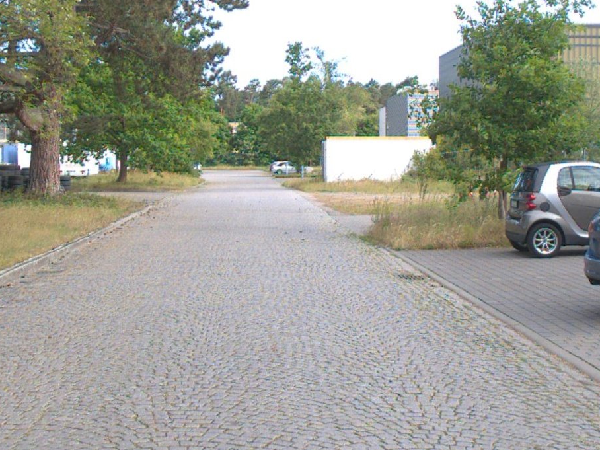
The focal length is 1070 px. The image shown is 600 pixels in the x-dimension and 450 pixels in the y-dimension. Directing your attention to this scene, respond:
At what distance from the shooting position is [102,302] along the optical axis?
12.2 meters

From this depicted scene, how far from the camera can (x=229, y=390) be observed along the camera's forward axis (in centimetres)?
737

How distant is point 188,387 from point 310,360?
4.44ft

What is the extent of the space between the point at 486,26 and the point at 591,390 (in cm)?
1515

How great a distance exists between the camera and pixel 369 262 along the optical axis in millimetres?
17877

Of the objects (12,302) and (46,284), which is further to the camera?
(46,284)

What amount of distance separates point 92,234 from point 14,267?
7664 millimetres

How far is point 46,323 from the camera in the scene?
10.6m

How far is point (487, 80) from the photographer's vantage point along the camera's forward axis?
2236 cm

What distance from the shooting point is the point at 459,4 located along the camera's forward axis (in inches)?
871

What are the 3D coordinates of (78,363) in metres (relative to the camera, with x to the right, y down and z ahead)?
(-1.73, 1.03, 8.35)

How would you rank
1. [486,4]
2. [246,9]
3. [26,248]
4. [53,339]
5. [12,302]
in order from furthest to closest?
1. [246,9]
2. [486,4]
3. [26,248]
4. [12,302]
5. [53,339]

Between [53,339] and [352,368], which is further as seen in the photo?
[53,339]

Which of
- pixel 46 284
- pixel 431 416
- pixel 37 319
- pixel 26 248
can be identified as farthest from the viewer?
pixel 26 248

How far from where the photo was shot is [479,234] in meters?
20.5

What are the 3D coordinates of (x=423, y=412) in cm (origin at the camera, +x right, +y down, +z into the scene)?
(79, 114, 695)

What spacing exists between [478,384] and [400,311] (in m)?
3.75

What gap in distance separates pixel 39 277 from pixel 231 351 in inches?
301

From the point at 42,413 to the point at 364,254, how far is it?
12945mm

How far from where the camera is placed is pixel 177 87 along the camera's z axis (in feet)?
128

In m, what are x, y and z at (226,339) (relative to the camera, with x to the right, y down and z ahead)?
(-0.65, 0.96, 9.46)

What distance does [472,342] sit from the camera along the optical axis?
384 inches

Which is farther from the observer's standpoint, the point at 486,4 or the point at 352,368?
the point at 486,4
